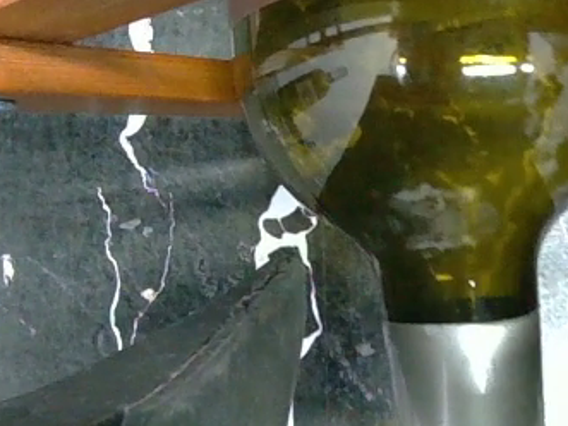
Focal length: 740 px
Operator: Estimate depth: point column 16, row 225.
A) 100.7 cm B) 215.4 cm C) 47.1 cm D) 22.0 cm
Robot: D
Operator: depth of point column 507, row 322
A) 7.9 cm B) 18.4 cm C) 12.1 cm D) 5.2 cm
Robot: C
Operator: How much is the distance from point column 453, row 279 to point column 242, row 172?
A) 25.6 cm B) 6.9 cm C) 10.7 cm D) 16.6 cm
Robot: C
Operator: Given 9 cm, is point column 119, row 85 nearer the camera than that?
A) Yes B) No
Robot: B
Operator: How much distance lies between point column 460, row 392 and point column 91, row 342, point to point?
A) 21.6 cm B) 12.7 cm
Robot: B
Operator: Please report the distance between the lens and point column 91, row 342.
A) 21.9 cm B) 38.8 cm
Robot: A
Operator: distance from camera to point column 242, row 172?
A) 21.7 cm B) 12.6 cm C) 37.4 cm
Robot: A
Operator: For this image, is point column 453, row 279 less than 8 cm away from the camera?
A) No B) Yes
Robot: A
